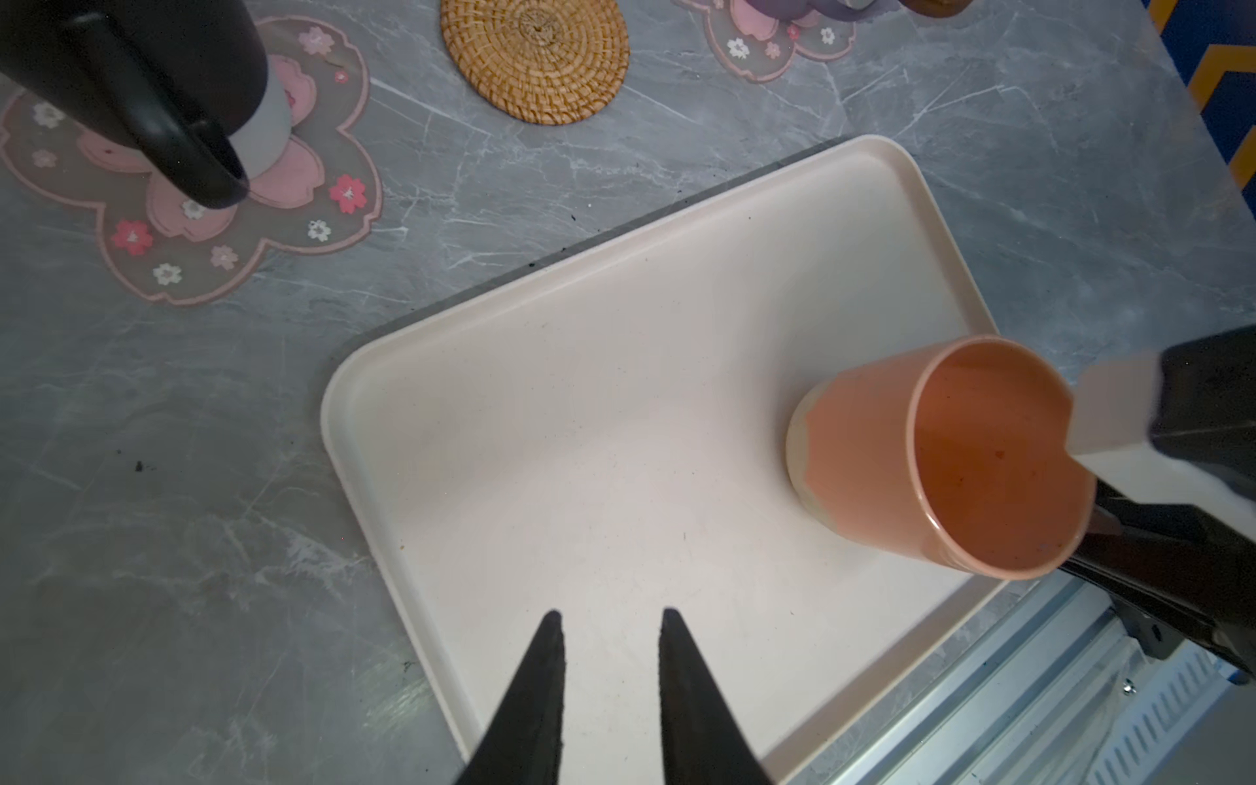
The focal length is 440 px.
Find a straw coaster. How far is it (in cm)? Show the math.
Pixel: (538, 55)
Edges: (455, 62), (627, 62)
Size in pixels = 627 - 455 = 172 px
Real size ~ 9.9 cm
Distance from the camera = focal length * real size / size in pixels = 440 * 9.9 / 172 = 25.3 cm
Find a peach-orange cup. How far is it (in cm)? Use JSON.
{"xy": [965, 508], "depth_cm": 22.1}
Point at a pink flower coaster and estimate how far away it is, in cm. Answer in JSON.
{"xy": [180, 252], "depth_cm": 20.2}
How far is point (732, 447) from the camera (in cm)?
24.8
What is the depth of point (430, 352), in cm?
21.9
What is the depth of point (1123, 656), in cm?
29.2
